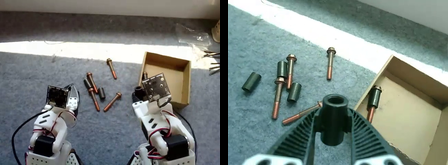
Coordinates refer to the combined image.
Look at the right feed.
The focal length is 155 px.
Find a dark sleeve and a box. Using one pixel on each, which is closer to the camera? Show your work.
Dark sleeve: at (333, 118), depth ≈ 10.7 cm
Box: at (407, 113), depth ≈ 29.6 cm
Depths: 10.7 < 29.6
Closer to the camera: dark sleeve
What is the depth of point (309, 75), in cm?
30.9
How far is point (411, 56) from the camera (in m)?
0.374
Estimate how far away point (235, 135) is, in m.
0.240
